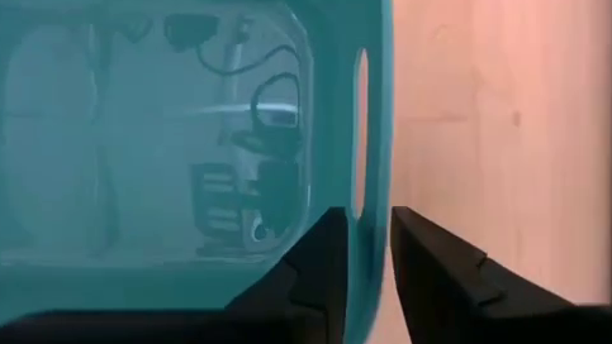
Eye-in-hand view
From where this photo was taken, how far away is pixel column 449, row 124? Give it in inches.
7.1 in
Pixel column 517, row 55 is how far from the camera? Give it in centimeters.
17.8 cm
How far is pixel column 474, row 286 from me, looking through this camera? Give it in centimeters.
6.5 cm
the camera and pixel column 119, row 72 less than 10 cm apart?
no
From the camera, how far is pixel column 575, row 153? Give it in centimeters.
18.0 cm
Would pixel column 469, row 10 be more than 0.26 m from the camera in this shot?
no
